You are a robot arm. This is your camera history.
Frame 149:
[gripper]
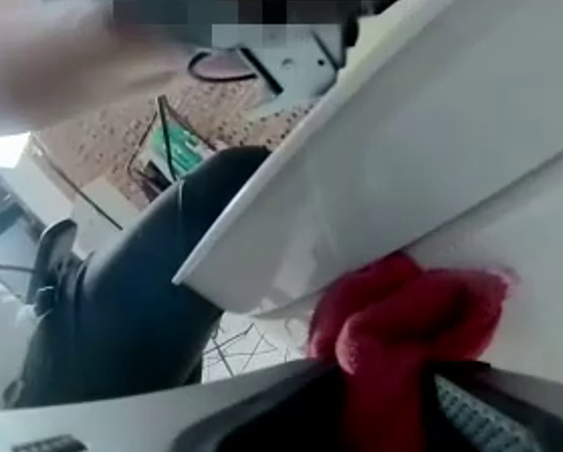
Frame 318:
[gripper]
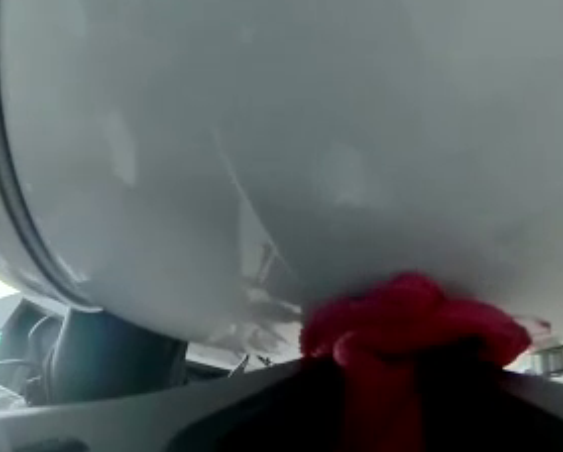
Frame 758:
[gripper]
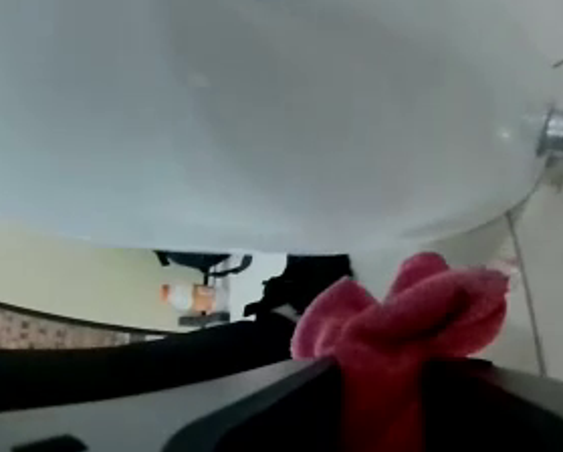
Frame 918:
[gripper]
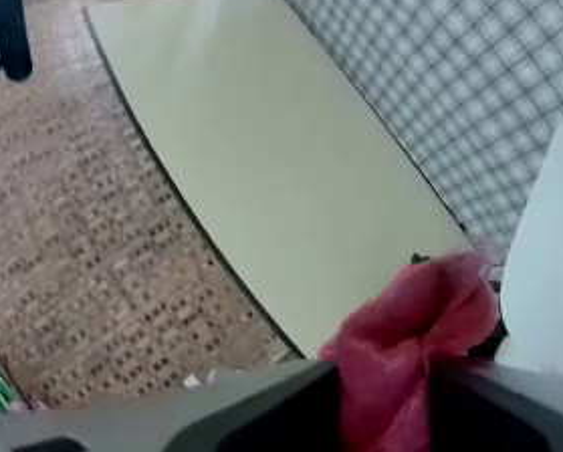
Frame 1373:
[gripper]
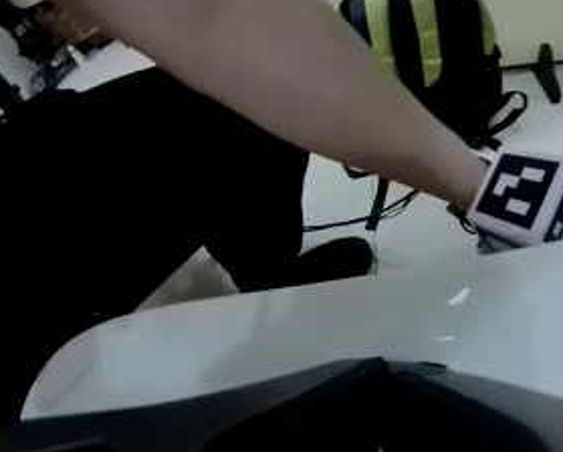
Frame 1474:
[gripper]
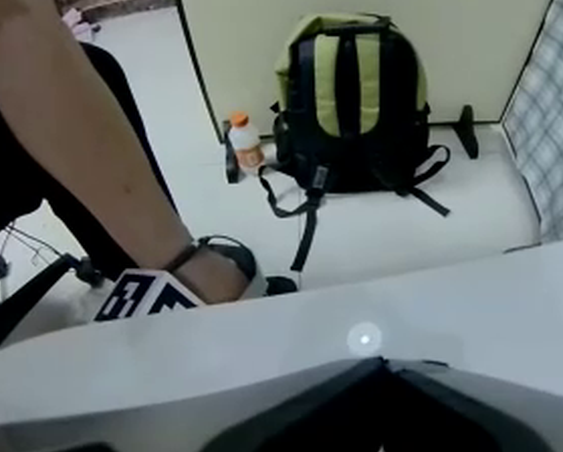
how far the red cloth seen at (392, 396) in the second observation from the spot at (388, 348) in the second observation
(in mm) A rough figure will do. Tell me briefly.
~18 millimeters
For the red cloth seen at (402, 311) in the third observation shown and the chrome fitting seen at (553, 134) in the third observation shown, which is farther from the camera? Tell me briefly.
My answer is the chrome fitting.
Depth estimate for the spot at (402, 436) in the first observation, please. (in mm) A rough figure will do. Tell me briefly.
92 millimeters from the camera.
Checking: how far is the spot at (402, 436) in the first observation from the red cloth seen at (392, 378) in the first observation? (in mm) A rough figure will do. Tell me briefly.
Approximately 24 millimeters.
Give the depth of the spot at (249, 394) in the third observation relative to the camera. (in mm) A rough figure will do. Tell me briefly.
It's roughly 72 millimeters from the lens.
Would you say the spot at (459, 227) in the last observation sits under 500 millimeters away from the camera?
No
